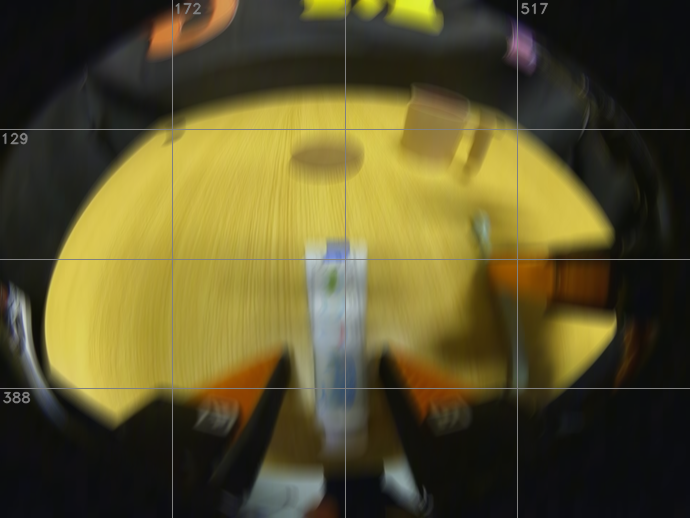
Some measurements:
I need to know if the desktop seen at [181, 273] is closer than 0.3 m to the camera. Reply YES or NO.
YES
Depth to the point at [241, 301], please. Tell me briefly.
0.158 m, roughly.
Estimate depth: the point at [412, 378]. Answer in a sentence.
It's 0.103 m away.
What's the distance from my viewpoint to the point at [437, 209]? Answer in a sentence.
It's about 0.218 m away.
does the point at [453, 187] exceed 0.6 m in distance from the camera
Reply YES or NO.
NO
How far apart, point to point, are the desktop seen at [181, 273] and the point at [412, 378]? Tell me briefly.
Around 0.200 m.
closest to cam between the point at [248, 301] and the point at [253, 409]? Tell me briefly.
Looks like the point at [253, 409].
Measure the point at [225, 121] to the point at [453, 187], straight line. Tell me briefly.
Around 0.447 m.
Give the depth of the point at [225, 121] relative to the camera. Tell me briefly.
Depth: 0.346 m.
